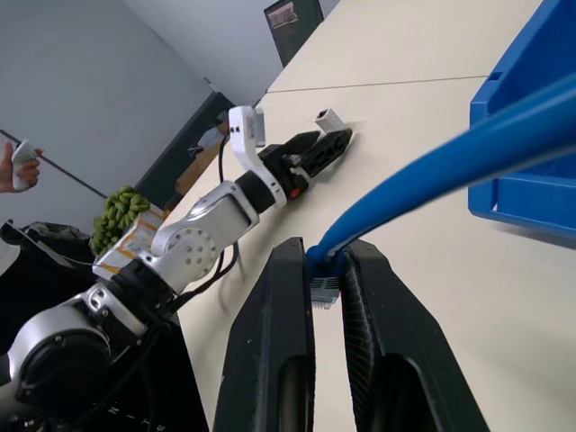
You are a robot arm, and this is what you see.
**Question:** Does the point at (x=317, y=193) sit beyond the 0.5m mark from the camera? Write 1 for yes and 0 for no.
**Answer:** 0

